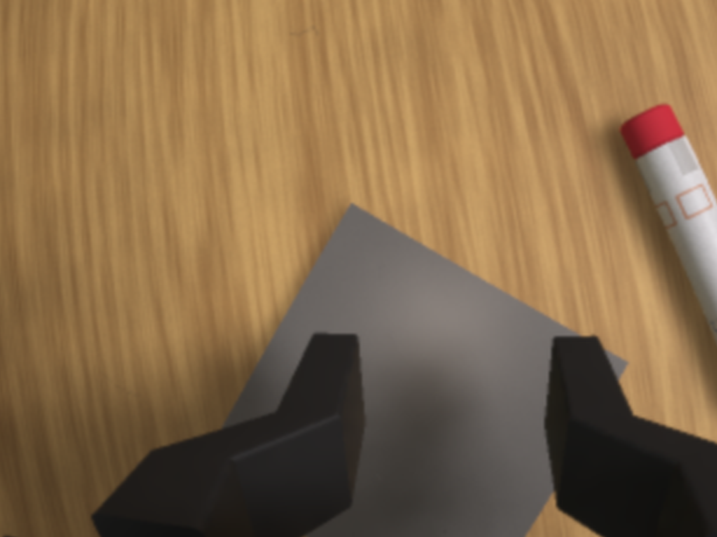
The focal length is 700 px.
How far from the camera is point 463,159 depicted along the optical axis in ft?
0.57

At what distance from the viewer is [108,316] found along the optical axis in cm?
18.4

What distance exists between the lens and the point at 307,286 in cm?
17.3

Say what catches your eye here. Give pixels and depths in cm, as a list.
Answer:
- tile (426, 398): 16.8 cm
- marker (713, 267): 15.1 cm

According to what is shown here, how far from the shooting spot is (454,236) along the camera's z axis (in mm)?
173

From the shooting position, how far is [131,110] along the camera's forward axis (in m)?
0.19

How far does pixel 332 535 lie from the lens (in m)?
0.17

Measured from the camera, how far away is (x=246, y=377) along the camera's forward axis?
0.18m

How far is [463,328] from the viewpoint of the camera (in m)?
0.17
